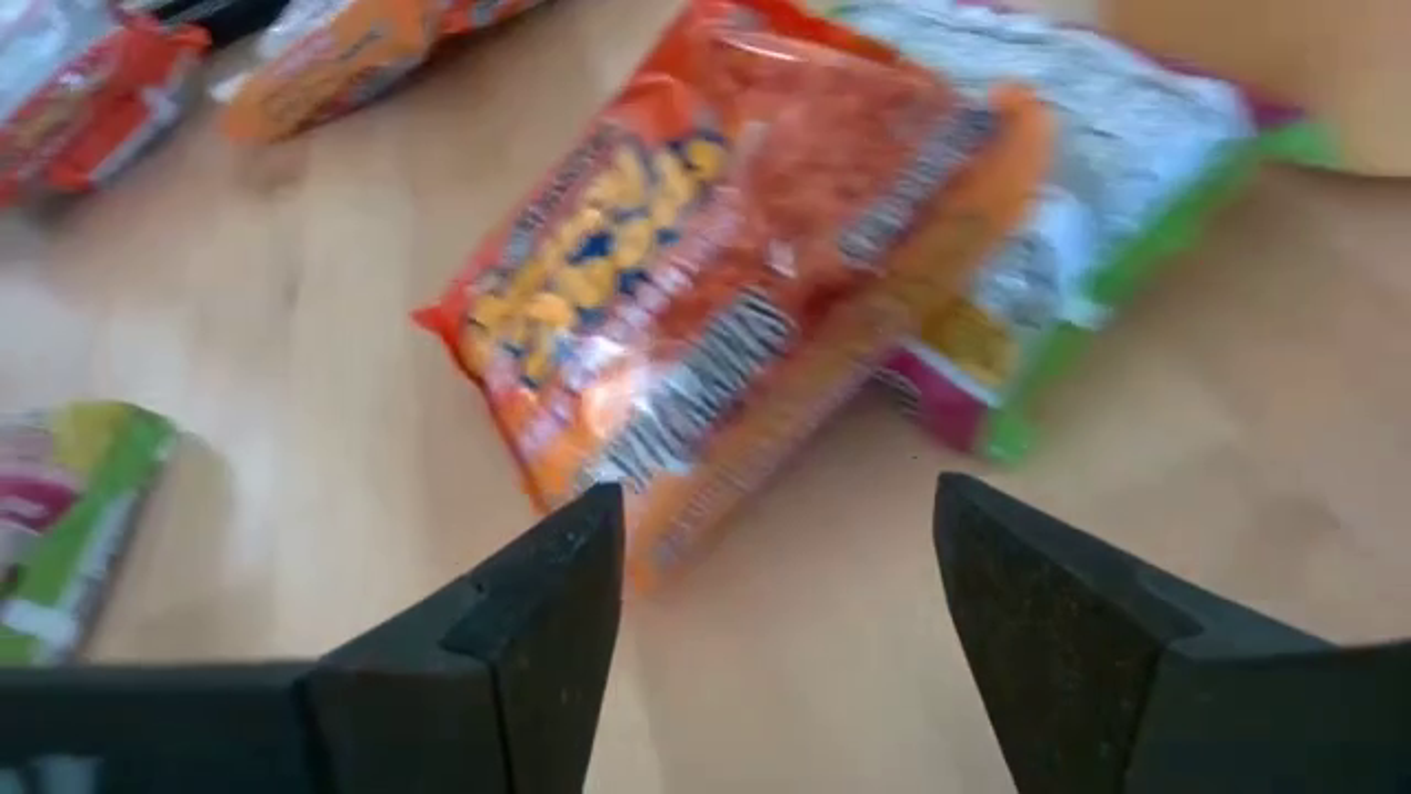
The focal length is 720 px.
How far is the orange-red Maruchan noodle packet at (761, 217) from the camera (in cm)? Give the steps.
True size: about 12.2 cm
Edges: (527, 485), (900, 59)
Size in the image = sqrt((900 - 527)^2 + (485 - 59)^2) = 566 px
Distance from the camera = focal length * true size / size in the image = 720 * 12.2 / 566 = 15.5 cm
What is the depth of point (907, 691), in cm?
13.5
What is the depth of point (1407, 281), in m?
0.154
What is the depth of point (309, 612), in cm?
18.6
